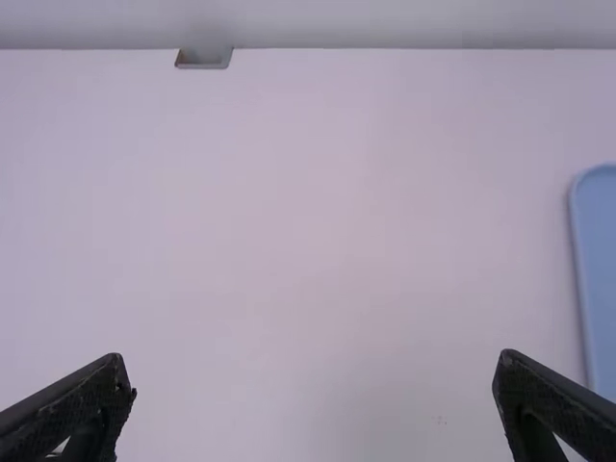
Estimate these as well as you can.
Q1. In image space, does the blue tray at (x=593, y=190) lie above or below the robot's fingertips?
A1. Above

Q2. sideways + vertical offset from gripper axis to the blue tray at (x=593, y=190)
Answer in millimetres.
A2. 229 millimetres right; 26 millimetres down

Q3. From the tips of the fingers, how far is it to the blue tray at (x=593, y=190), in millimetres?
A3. Approximately 318 millimetres

